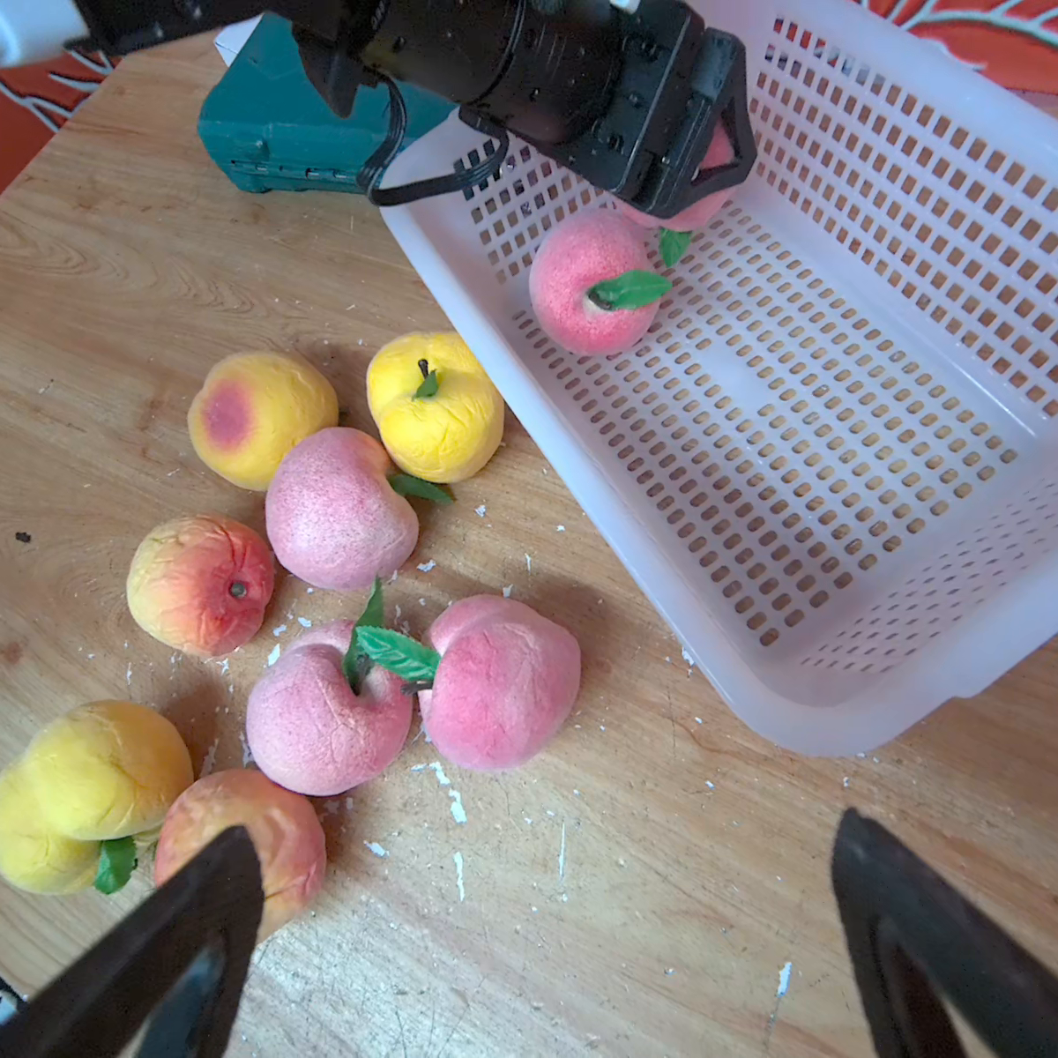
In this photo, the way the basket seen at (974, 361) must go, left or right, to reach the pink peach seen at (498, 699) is left.
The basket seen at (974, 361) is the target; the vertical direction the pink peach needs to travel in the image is up.
